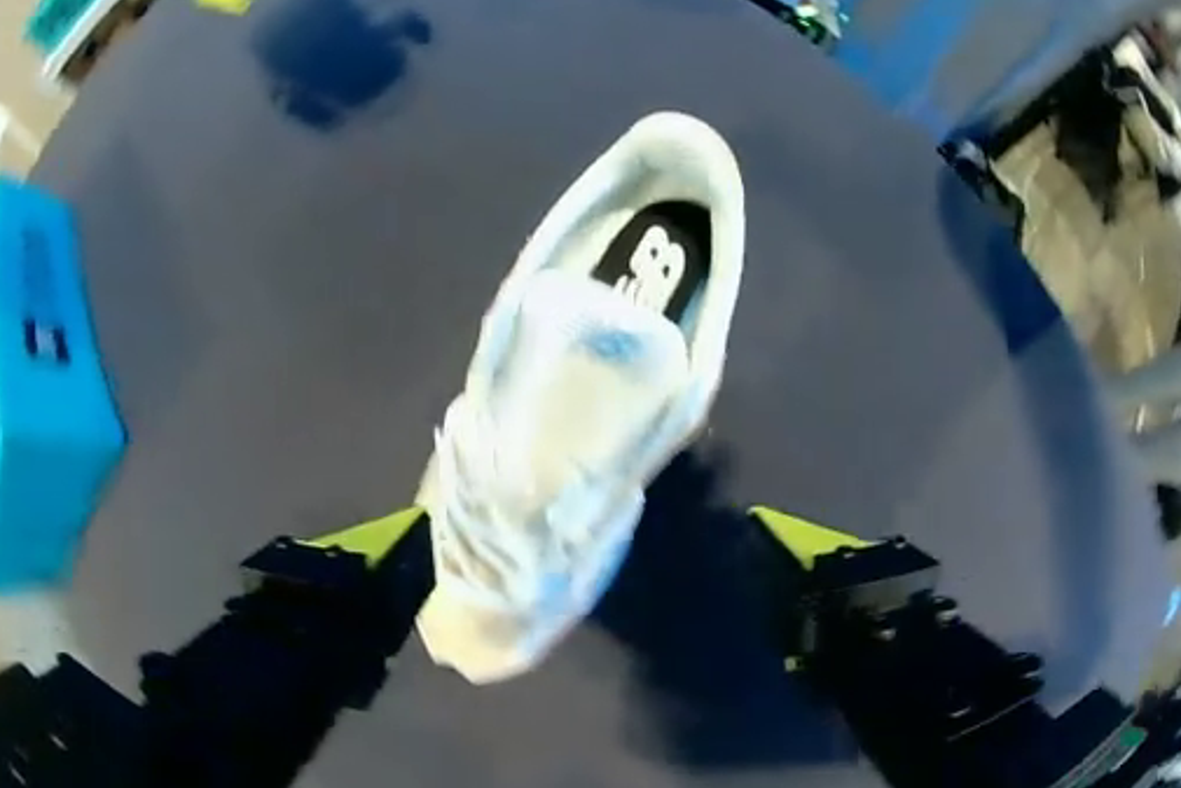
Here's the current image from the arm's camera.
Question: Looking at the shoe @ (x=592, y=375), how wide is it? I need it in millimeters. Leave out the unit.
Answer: 82

